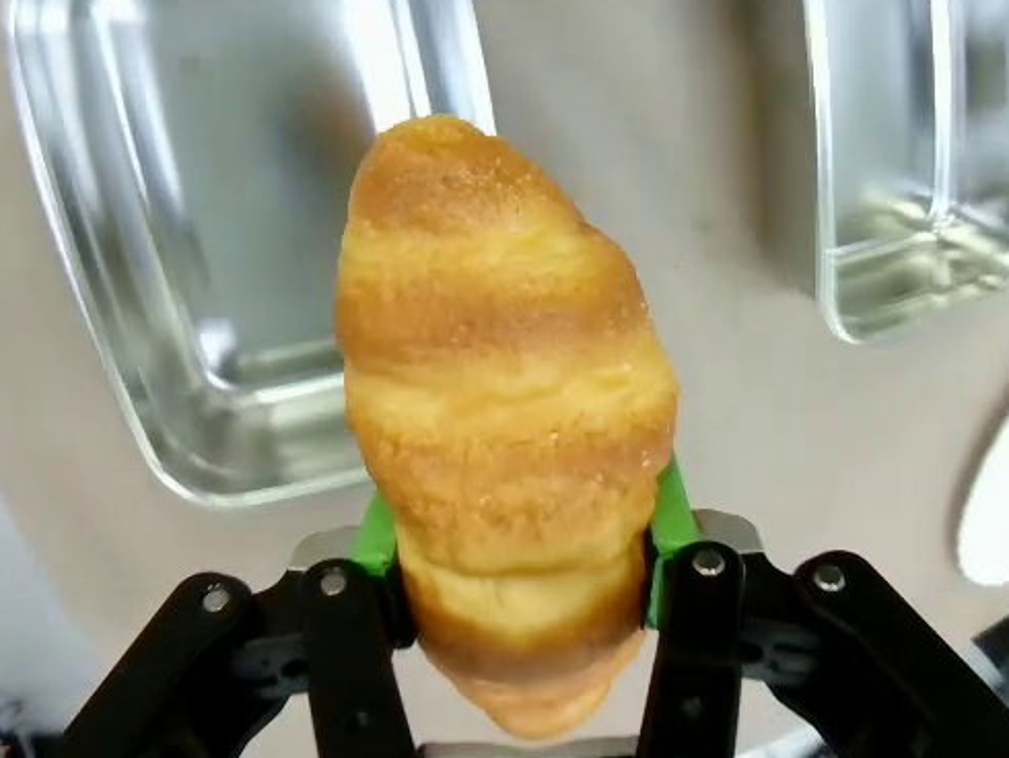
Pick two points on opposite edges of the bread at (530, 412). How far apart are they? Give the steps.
Physical span: about 5.1 cm
Edges: (366, 467), (671, 367)
Apparent span = sqrt((671 - 366)^2 + (467 - 367)^2) = 321 px
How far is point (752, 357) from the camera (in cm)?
31.8
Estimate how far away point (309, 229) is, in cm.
25.7
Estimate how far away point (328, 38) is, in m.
0.233
